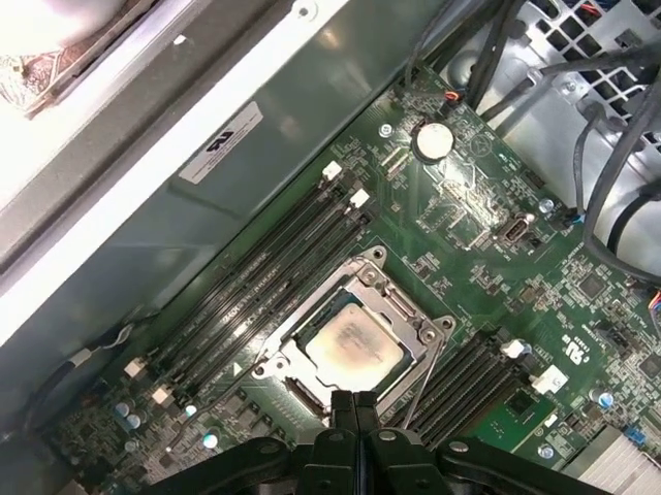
1. the depth at the cpu cover seen at (409, 310)?
225 millimetres
2. depth of the round coin battery seen at (433, 138)
225 millimetres
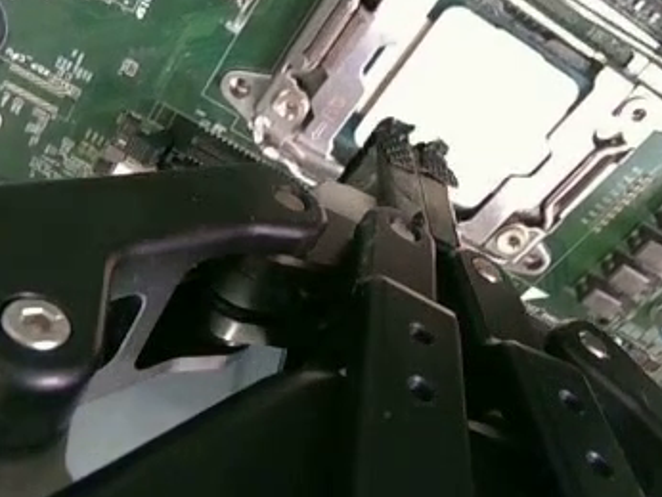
3. the depth at the cpu cover seen at (347, 12)?
168 millimetres
4. depth of the spot at (437, 431)
78 millimetres
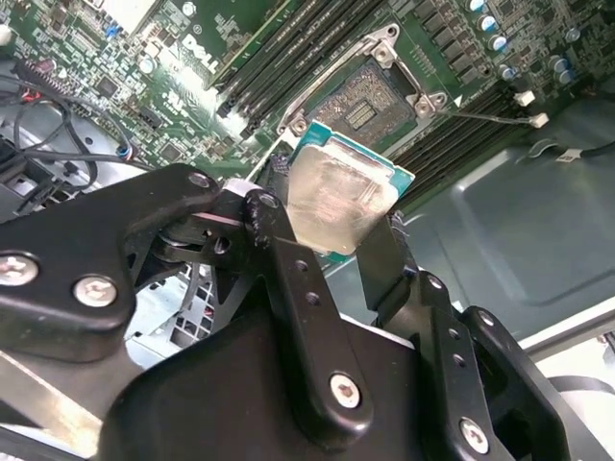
5. the depth at the spot at (81, 112)?
266 millimetres
6. depth of the spot at (28, 109)
273 millimetres
